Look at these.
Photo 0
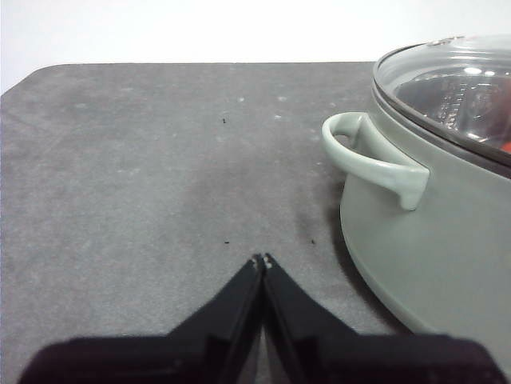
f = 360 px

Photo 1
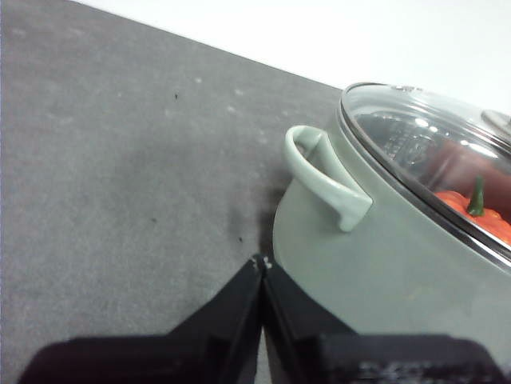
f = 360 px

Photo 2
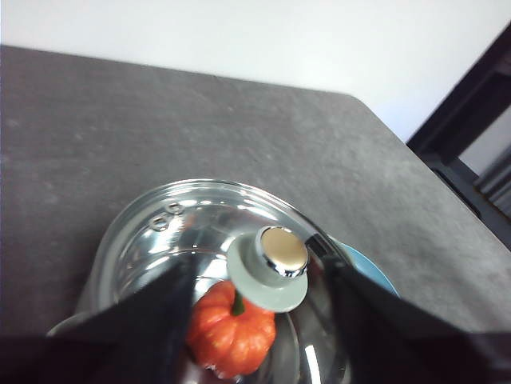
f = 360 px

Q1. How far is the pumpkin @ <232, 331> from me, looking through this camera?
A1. 30.0 cm.

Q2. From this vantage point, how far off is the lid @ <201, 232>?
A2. 36.8 cm.

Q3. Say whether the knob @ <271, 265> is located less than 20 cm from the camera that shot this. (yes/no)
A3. No.

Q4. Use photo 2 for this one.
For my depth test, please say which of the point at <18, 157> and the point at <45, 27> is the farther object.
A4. The point at <45, 27>.

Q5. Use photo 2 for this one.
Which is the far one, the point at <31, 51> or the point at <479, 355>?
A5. The point at <31, 51>.

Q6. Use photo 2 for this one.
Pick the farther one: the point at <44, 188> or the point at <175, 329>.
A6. The point at <44, 188>.

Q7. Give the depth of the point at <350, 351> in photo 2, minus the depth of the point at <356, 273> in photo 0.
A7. -17.0 cm.

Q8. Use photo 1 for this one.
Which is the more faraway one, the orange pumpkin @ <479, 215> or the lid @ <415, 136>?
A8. The lid.

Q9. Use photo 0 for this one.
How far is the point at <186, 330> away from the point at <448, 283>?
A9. 15.2 cm.

